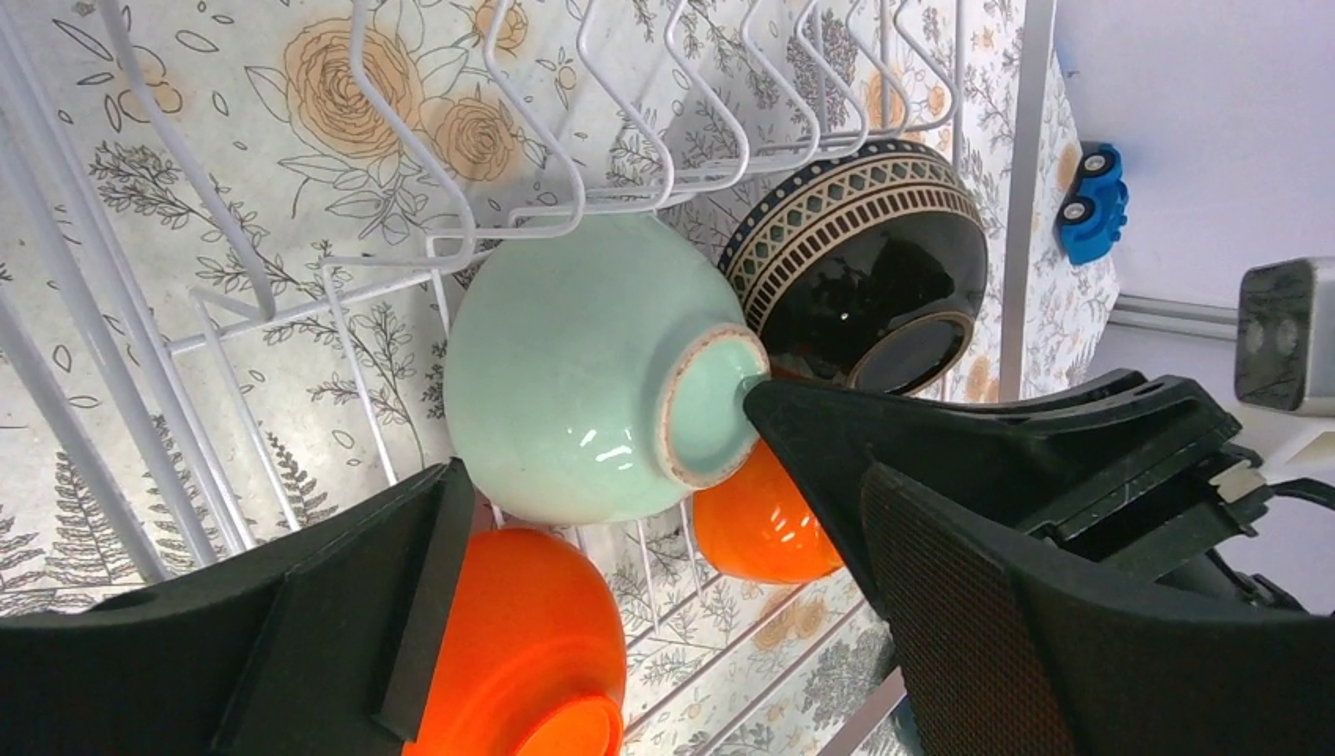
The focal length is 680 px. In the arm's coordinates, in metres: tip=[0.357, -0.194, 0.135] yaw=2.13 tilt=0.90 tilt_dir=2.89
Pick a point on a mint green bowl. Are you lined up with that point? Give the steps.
Mint green bowl: pixel (605, 363)
Spot straight below the gripper: (502, 396)
Error right in the picture ≈ 0.021 m
Error up in the picture ≈ 0.011 m
Picture right, in the arm's axes = (cos(yaw), sin(yaw)) = (cos(2.13), sin(2.13)) = (-0.531, 0.848)
Picture up, in the arm's axes = (-sin(yaw), cos(yaw)) = (-0.848, -0.531)
Move = error right × picture right + error up × picture up = 0.021 × (-0.531, 0.848) + 0.011 × (-0.848, -0.531) = (-0.020, 0.012) m
New position = tip + move = (0.357, -0.194) + (-0.020, 0.012) = (0.337, -0.182) m
Length of the move = √((-0.020)² + 0.012²) = 0.023 m
Lined up (within 0.02 m)? 0.023 ≥ 0.02, so no
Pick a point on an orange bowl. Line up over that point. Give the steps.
Orange bowl: pixel (762, 539)
Spot straight below the gripper: (502, 396)
Error right in the picture ≈ 0.112 m
Error up in the picture ≈ -0.087 m
Picture right, in the arm's axes = (cos(yaw), sin(yaw)) = (cos(2.13), sin(2.13)) = (-0.531, 0.848)
Picture up, in the arm's axes = (-sin(yaw), cos(yaw)) = (-0.848, -0.531)
Move = error right × picture right + error up × picture up = 0.112 × (-0.531, 0.848) + (-0.087) × (-0.848, -0.531) = (0.014, 0.141) m
New position = tip + move = (0.357, -0.194) + (0.014, 0.141) = (0.371, -0.053) m
Length of the move = √(0.014² + 0.141²) = 0.142 m
Lined up before the move (within 0.02 m)? 0.142 ≥ 0.02, so no
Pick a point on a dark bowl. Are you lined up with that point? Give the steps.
Dark bowl: pixel (855, 252)
Spot straight below the gripper: (502, 396)
Error right in the picture ≈ 0.114 m
Error up in the picture ≈ 0.036 m
Picture right, in the arm's axes = (cos(yaw), sin(yaw)) = (cos(2.13), sin(2.13)) = (-0.531, 0.848)
Picture up, in the arm's axes = (-sin(yaw), cos(yaw)) = (-0.848, -0.531)
Move = error right × picture right + error up × picture up = 0.114 × (-0.531, 0.848) + 0.036 × (-0.848, -0.531) = (-0.091, 0.078) m
New position = tip + move = (0.357, -0.194) + (-0.091, 0.078) = (0.266, -0.116) m
Length of the move = √((-0.091)² + 0.078²) = 0.120 m
Lined up (within 0.02 m)? 0.120 ≥ 0.02, so no
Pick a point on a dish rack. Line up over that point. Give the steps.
Dish rack: pixel (43, 172)
Spot straight below the gripper: (502, 396)
Error right in the picture ≈ -0.087 m
Error up in the picture ≈ 0.063 m
Picture right, in the arm's axes = (cos(yaw), sin(yaw)) = (cos(2.13), sin(2.13)) = (-0.531, 0.848)
Picture up, in the arm's axes = (-sin(yaw), cos(yaw)) = (-0.848, -0.531)
Move = error right × picture right + error up × picture up = -0.087 × (-0.531, 0.848) + 0.063 × (-0.848, -0.531) = (-0.007, -0.107) m
New position = tip + move = (0.357, -0.194) + (-0.007, -0.107) = (0.350, -0.301) m
Length of the move = √((-0.007)² + (-0.107)²) = 0.107 m
Lined up before the move (within 0.02 m)? 0.107 ≥ 0.02, so no
